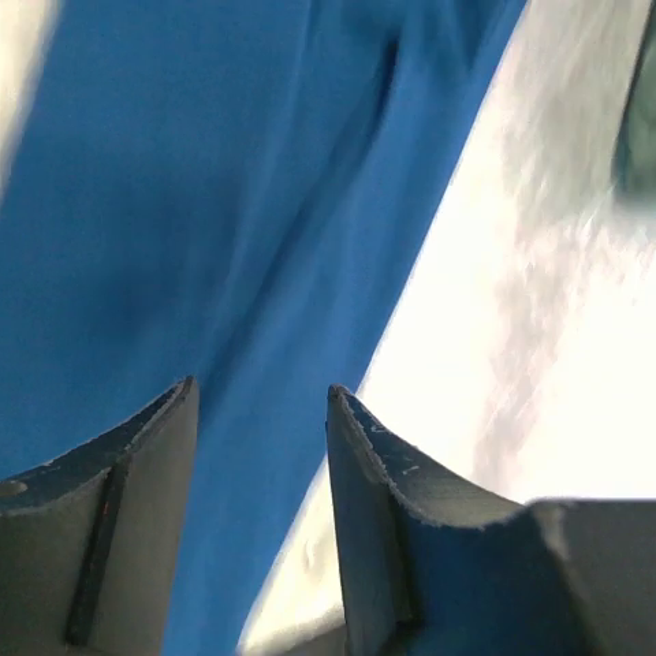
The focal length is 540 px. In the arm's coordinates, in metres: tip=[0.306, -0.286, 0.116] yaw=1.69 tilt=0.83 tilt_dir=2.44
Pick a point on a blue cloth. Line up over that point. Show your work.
Blue cloth: pixel (231, 170)
Going straight down, the gripper lands at: (127, 313)
Gap right in the image ≈ 0.049 m
Gap up in the image ≈ 0.055 m
Image right, in the arm's axes = (cos(yaw), sin(yaw)) = (cos(1.69), sin(1.69)) = (-0.119, 0.993)
Image up, in the arm's axes = (-sin(yaw), cos(yaw)) = (-0.993, -0.119)
Move = gap right × image right + gap up × image up = 0.049 × (-0.119, 0.993) + 0.055 × (-0.993, -0.119) = (-0.060, 0.042) m
Goal = tip + move = (0.306, -0.286) + (-0.060, 0.042) = (0.246, -0.244) m
Distance to move = √((-0.060)² + 0.042²) = 0.073 m
Lined up before the move (within 0.02 m)? 0.073 ≥ 0.02, so no
